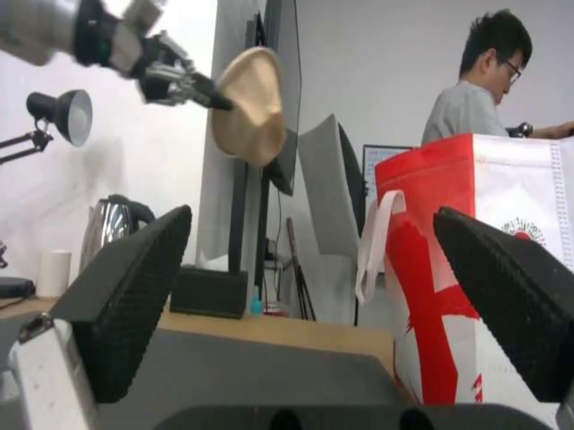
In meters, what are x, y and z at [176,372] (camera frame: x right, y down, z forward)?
(-0.184, 0.190, 0.461)

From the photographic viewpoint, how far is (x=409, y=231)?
376 mm

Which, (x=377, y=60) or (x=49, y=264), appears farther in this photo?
(x=377, y=60)

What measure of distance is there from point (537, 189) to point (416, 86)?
3094mm

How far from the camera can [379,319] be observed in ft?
9.970

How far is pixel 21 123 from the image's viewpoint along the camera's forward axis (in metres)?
1.009

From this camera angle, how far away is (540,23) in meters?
2.940

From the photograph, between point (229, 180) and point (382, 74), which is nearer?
point (229, 180)

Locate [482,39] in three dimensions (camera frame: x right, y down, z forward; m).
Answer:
(0.776, -0.534, 1.176)

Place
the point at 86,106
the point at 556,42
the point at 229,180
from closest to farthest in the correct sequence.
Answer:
the point at 86,106 < the point at 229,180 < the point at 556,42

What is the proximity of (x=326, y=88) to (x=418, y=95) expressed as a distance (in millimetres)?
959

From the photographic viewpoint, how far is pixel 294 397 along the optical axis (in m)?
0.433

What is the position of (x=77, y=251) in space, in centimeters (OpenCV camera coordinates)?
(-71.6, 9.3, 96.2)

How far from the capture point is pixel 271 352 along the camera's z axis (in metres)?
0.599

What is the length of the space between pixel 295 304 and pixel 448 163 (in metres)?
2.807

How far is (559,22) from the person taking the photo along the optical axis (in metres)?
2.917

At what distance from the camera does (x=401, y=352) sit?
1.340 feet

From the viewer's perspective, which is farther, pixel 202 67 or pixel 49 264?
pixel 202 67

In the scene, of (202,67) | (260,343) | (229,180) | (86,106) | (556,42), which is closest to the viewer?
(260,343)

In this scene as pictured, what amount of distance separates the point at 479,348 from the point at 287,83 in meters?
1.058

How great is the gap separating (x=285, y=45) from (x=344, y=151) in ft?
2.694

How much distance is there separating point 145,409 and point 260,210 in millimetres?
1208

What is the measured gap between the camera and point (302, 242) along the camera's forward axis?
123.22 inches
